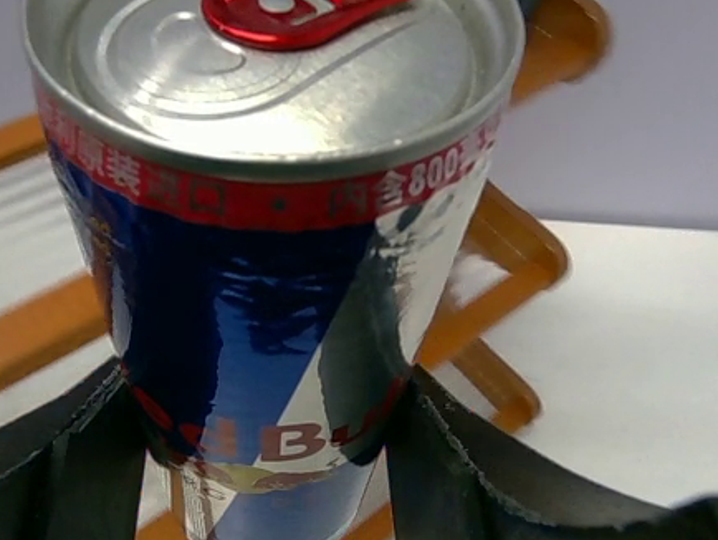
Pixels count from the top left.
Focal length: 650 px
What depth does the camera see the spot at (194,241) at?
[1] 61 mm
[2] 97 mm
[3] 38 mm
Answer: [1]
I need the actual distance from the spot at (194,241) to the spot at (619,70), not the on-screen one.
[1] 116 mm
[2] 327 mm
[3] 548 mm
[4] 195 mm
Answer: [3]
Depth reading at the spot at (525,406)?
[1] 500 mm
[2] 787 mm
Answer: [1]
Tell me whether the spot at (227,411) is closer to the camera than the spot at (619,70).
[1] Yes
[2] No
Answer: [1]
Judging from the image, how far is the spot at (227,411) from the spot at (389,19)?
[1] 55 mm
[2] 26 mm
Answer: [1]
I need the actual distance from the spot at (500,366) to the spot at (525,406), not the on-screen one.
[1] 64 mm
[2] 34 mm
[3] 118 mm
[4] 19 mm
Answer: [2]
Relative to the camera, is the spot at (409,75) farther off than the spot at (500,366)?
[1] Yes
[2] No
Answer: [2]
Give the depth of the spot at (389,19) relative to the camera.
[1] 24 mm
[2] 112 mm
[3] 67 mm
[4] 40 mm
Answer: [3]
